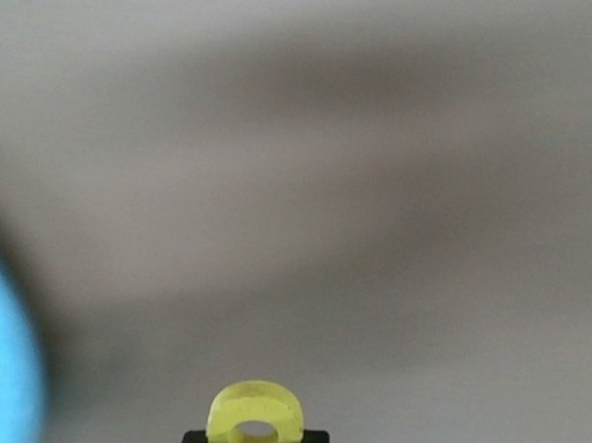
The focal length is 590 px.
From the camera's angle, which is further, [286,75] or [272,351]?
[272,351]

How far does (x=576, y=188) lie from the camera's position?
0.700 feet

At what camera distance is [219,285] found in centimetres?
23.3

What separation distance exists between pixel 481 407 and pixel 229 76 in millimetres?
173

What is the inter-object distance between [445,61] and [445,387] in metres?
0.135

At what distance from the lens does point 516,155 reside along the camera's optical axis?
0.209 m

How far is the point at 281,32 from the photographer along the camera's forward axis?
0.196 m

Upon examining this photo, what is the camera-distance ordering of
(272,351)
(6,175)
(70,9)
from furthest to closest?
1. (272,351)
2. (6,175)
3. (70,9)

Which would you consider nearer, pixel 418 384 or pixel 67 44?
pixel 67 44

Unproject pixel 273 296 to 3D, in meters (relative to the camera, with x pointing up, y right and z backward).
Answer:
(-0.030, -0.009, -0.234)

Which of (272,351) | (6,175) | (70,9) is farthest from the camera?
(272,351)

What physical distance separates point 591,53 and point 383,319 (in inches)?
4.75

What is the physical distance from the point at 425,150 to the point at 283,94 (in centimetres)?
5.4

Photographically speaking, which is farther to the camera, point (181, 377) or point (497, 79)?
point (181, 377)

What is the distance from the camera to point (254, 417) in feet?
0.496

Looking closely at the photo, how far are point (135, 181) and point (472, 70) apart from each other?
125 mm

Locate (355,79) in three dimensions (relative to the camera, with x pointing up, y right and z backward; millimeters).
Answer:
(48, 20, -201)

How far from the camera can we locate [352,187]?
0.216 m

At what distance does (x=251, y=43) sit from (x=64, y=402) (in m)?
0.175

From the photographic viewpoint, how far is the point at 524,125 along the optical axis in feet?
0.674

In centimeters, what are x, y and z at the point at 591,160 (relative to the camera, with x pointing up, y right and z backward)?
(2.2, 10.5, -20.9)

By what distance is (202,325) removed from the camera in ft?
0.787

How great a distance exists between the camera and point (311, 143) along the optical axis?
0.210 meters
